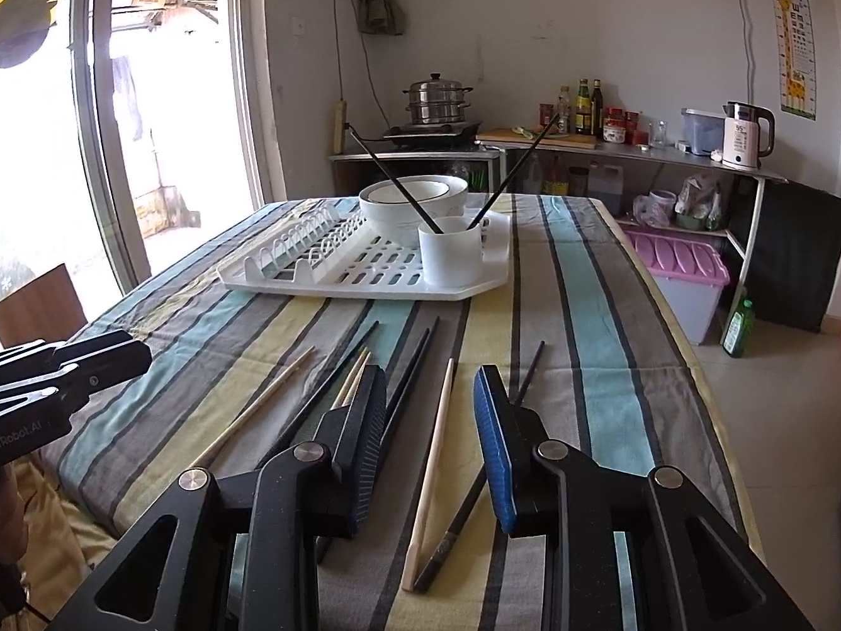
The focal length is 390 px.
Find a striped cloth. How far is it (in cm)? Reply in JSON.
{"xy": [619, 387], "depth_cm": 27.3}
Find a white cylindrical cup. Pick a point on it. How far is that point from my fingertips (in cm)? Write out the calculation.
Where the fingertips would meet: at (429, 387), depth ≈ 12.9 cm
White cylindrical cup: at (452, 257), depth ≈ 40.0 cm
Forward = object depth - fingertip depth = 40.0 - 12.9 = 27.1 cm
Right of the fingertips ≈ 2.6 cm
Down from the fingertips ≈ -6.0 cm
Straight-line distance = sqrt(forward^2 + right^2 + down^2) = sqrt(27.1^2 + 2.6^2 + (-6.0)^2) = 27.9 cm
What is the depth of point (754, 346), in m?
1.207
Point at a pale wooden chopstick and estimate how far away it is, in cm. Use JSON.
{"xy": [410, 569], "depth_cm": 16.4}
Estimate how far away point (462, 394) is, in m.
0.288
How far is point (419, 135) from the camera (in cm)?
143.7
